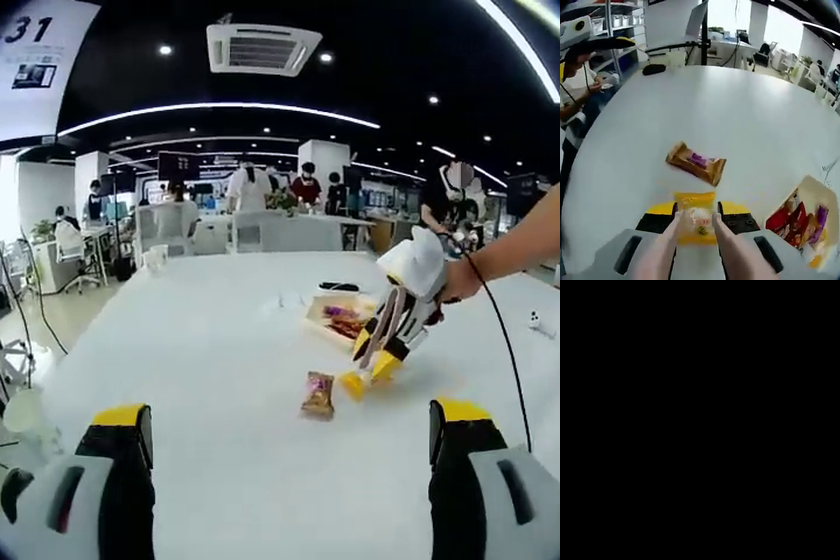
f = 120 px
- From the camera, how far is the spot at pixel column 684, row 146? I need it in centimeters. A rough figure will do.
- 18 centimeters
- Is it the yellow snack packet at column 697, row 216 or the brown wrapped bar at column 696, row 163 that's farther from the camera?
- the brown wrapped bar
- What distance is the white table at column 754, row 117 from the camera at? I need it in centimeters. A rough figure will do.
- 26 centimeters
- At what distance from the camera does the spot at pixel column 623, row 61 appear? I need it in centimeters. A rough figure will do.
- 190 centimeters
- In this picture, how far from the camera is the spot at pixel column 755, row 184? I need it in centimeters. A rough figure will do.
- 17 centimeters
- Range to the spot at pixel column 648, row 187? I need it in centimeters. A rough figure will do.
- 16 centimeters
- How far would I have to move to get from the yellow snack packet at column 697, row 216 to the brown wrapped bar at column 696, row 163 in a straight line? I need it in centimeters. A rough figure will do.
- 7 centimeters
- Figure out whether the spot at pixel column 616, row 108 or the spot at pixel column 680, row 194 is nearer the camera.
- the spot at pixel column 680, row 194
